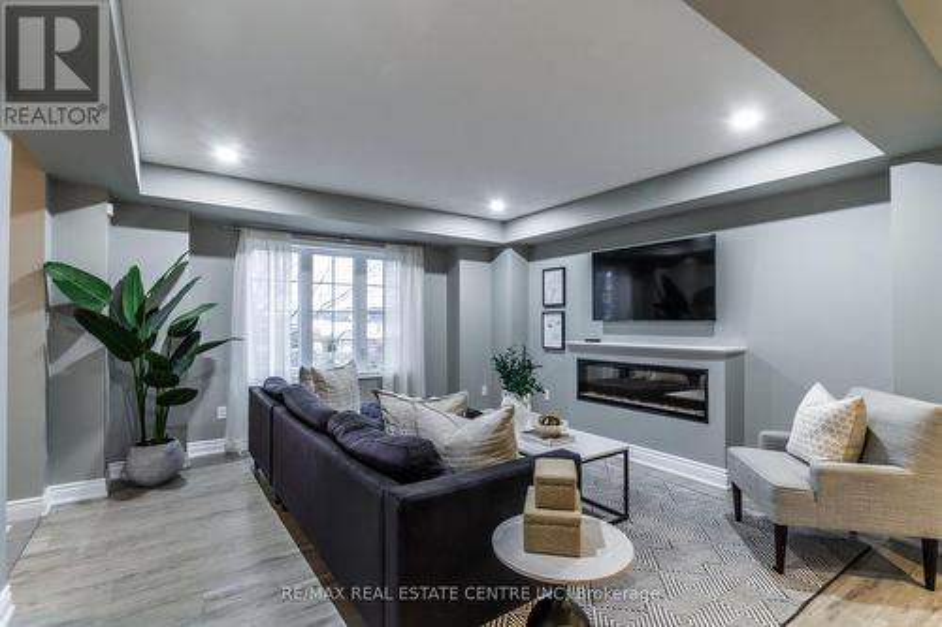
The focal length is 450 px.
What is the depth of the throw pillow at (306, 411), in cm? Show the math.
Edge pixels: (284, 389), (328, 423)
Actual size ≈ 33.0 cm
Size in pixels = √((328 - 284)² + (423 - 389)²) = 56 px
Depth = focal length × actual size / size in pixels = 450 × 33.0 / 56 = 265.2 cm
